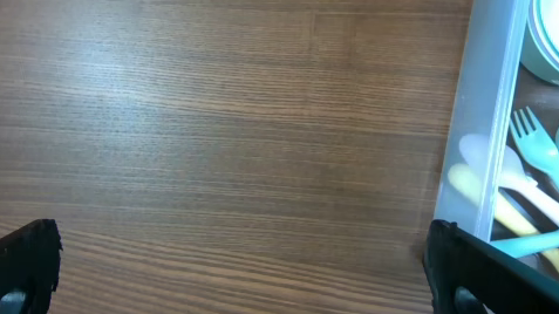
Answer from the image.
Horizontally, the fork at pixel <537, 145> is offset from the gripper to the right.
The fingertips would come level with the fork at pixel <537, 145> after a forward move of 19.6 cm.
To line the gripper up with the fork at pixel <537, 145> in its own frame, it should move 24.4 cm right and 9.7 cm down.
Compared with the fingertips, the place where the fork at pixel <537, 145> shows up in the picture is higher.
